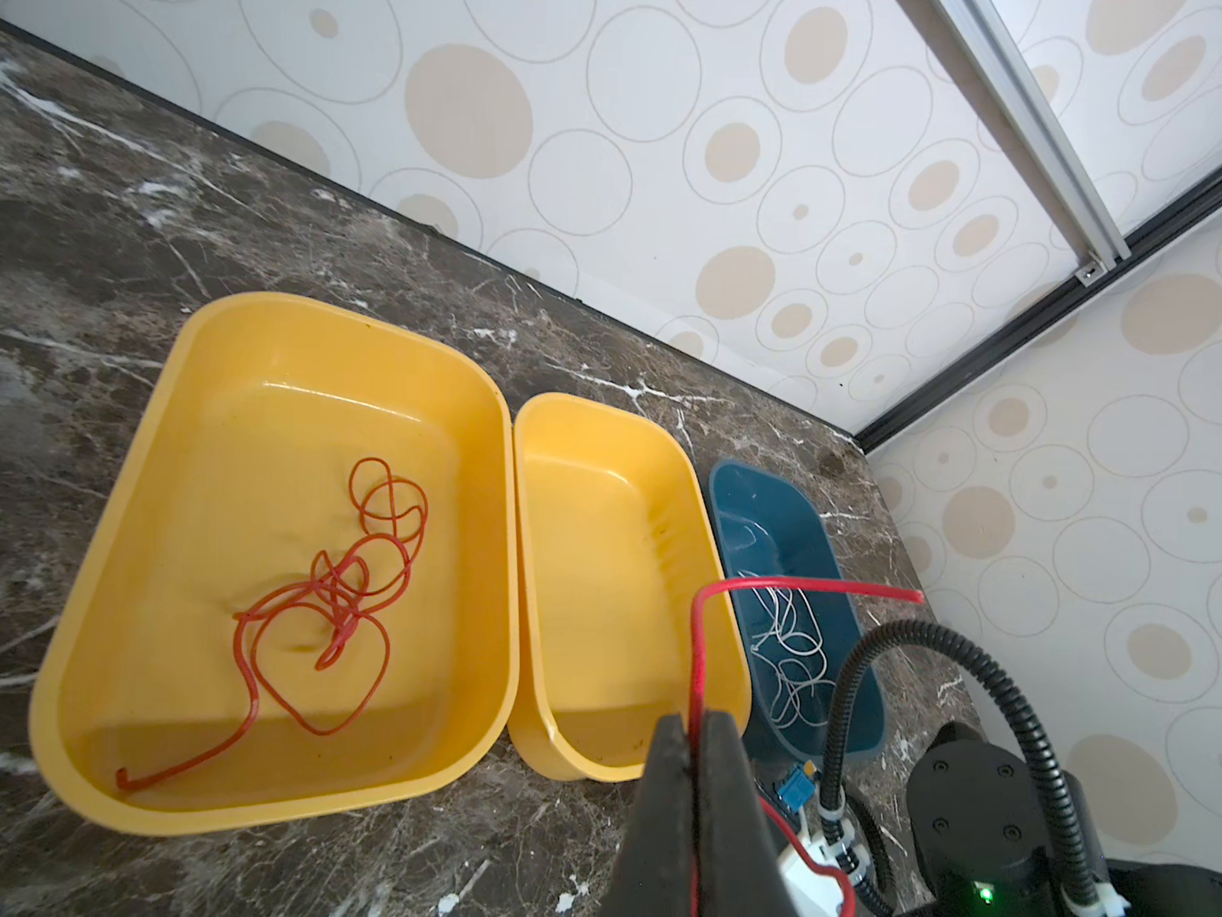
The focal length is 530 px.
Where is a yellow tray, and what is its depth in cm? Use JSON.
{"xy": [296, 386], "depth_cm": 33.0}
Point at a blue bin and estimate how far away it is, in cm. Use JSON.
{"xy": [769, 527], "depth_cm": 57.7}
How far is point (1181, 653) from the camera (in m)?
0.61
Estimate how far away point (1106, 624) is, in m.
0.67
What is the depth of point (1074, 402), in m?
0.75
